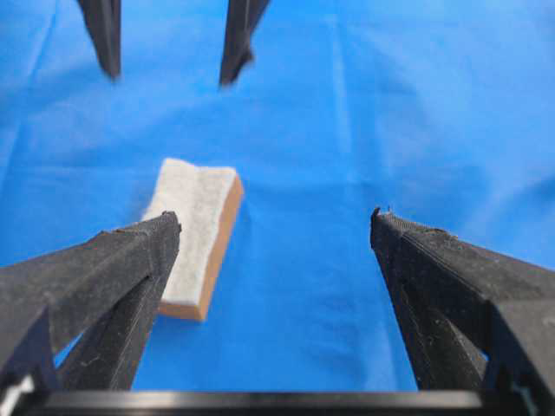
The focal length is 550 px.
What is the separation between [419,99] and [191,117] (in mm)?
188

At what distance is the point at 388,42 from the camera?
49.2cm

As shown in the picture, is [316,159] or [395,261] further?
[316,159]

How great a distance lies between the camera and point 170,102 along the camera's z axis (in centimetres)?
45.3

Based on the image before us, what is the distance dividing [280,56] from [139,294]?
37.5 cm

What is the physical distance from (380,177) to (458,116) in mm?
91

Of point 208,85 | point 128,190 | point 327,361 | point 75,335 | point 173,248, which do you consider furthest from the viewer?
point 208,85

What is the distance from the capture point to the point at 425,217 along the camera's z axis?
1.296ft

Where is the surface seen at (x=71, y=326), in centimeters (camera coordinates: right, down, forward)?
(-3.5, 2.2, 9.9)

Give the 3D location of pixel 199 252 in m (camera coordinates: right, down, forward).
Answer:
(-0.044, 0.031, 0.351)

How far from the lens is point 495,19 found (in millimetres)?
512

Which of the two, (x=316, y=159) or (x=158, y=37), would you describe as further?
(x=158, y=37)

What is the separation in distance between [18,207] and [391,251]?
33.6cm

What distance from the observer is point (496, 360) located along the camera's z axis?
0.291 feet

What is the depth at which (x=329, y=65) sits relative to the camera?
18.73 inches

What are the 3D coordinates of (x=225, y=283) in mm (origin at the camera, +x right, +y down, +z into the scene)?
(-29, 53, 371)

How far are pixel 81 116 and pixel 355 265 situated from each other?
24.9 centimetres

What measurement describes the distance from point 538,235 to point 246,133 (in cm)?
22.6

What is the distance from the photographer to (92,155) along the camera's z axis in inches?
16.82

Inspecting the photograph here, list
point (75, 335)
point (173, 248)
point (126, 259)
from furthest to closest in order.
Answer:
point (173, 248) → point (126, 259) → point (75, 335)

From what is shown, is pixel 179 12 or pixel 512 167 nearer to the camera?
pixel 512 167

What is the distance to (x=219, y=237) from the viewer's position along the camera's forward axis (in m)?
0.366

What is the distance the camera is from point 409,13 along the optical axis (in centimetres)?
51.5
